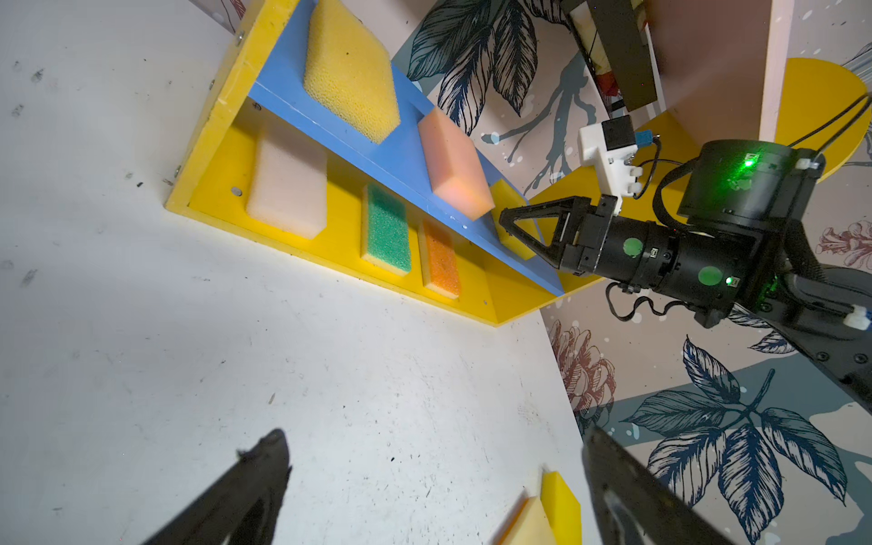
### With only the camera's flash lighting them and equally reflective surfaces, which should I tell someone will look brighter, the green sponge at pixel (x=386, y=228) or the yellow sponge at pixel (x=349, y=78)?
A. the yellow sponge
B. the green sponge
A.

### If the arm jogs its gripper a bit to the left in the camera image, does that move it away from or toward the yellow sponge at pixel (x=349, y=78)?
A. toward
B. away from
A.

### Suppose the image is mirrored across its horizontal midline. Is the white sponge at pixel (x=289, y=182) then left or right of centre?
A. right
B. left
B.

